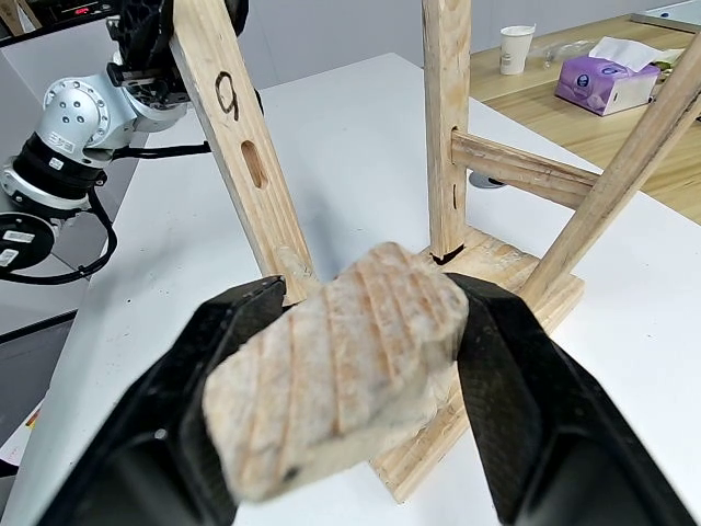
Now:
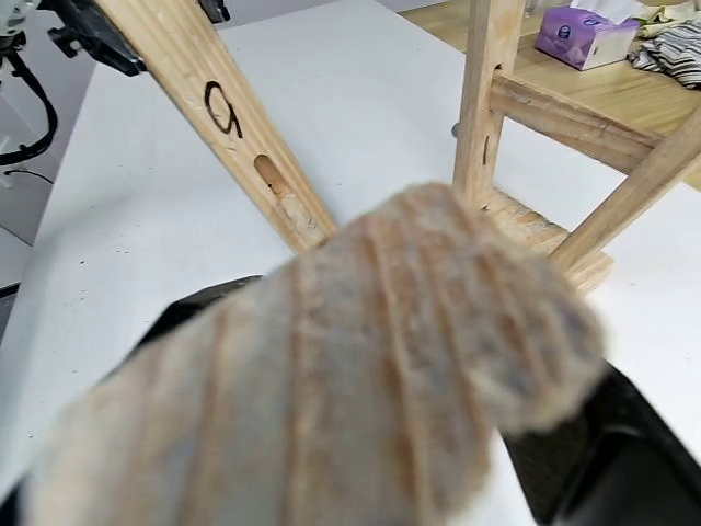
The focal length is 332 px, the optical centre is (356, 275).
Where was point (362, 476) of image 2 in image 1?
moved
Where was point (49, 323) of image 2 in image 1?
[97, 357]
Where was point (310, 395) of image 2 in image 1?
moved
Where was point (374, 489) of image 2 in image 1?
moved
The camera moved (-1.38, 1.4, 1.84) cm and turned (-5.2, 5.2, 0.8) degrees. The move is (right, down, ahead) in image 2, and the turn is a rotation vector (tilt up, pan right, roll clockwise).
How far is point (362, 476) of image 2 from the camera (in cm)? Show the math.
Same point in image 1: it moved, so can't triangulate
Estimated depth ≈ 5.4 cm
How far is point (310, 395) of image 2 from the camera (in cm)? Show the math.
Same point in image 1: it moved, so can't triangulate
Estimated depth ≈ 6.1 cm
